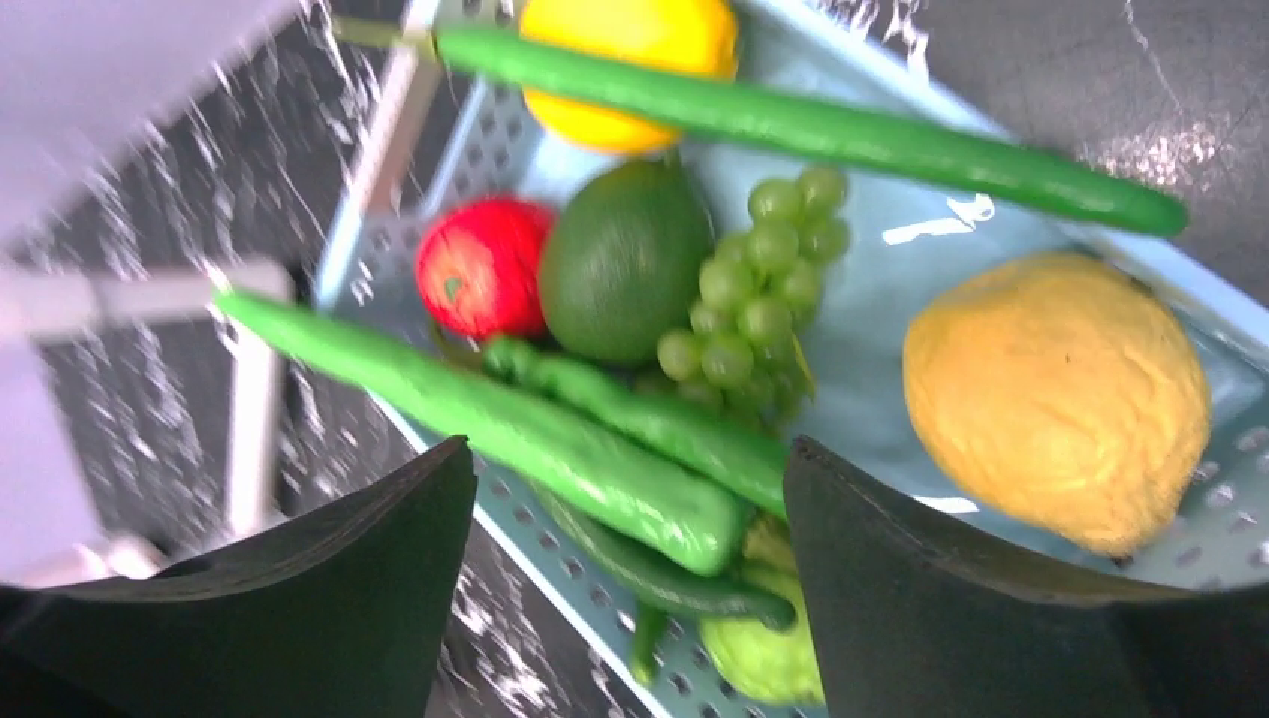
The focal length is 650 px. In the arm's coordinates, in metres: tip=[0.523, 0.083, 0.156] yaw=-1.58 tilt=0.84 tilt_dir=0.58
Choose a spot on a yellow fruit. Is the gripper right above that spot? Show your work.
Yellow fruit: at (1055, 382)
Spot straight below the gripper: (775, 369)
Error right in the picture ≈ 0.084 m
Error up in the picture ≈ 0.012 m
Picture right, in the arm's axes = (cos(yaw), sin(yaw)) = (cos(-1.58), sin(-1.58)) = (-0.009, -1.000)
Picture up, in the arm's axes = (-sin(yaw), cos(yaw)) = (1.000, -0.009)
Move = error right * picture right + error up * picture up = 0.084 * (-0.009, -1.000) + 0.012 * (1.000, -0.009) = (0.011, -0.084) m
Goal = tip + move = (0.523, 0.083) + (0.011, -0.084) = (0.534, -0.001) m
Length of the move = sqrt(0.011^2 + (-0.084)^2) = 0.085 m
Lined up (within 0.02 m)? 0.085 >= 0.02, so no
